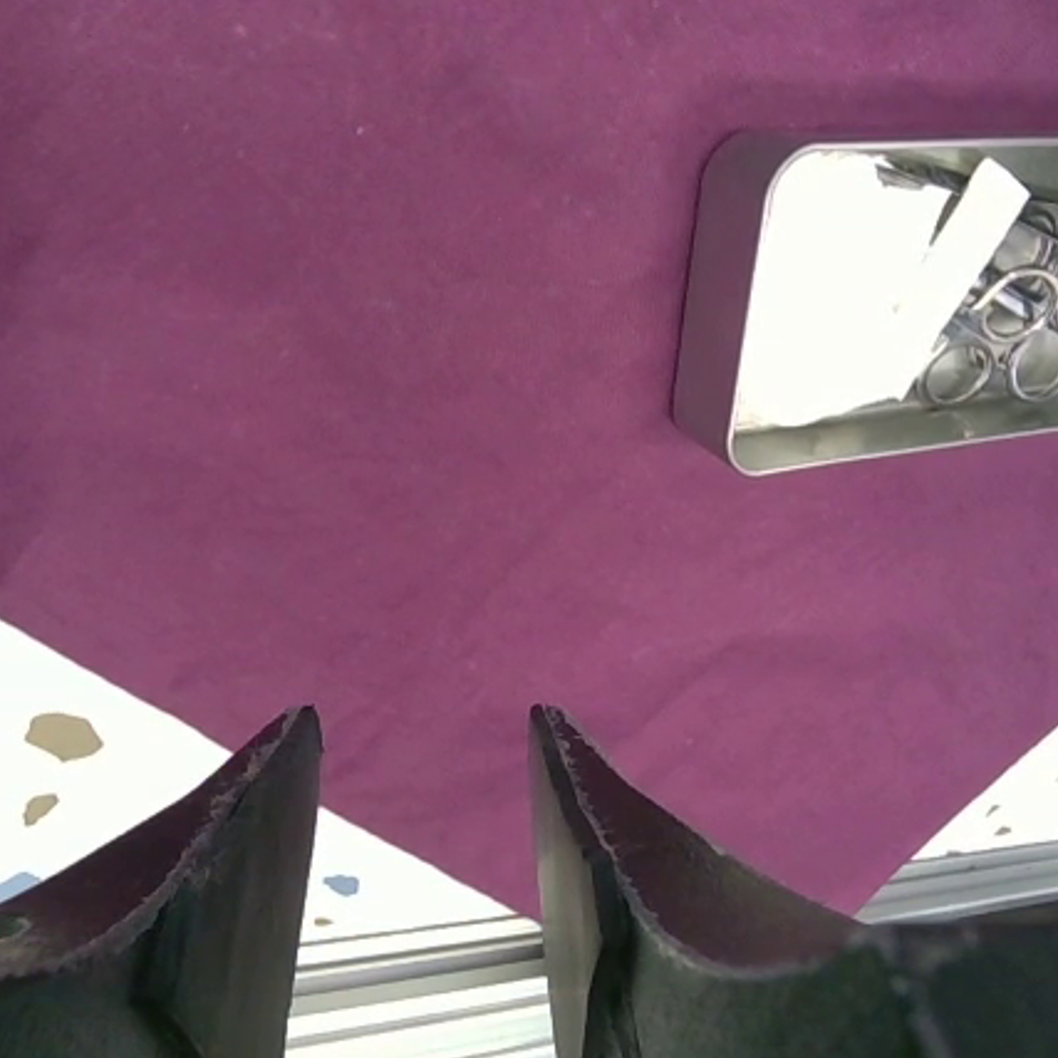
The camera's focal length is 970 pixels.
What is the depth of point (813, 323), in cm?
28.2
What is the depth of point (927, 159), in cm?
27.3
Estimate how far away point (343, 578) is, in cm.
27.2
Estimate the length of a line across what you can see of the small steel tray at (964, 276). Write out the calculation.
Physical size ≈ 9.3 cm
Edges: (963, 444), (966, 142)
Apparent size = √((966 - 963)² + (444 - 142)²) = 302 px
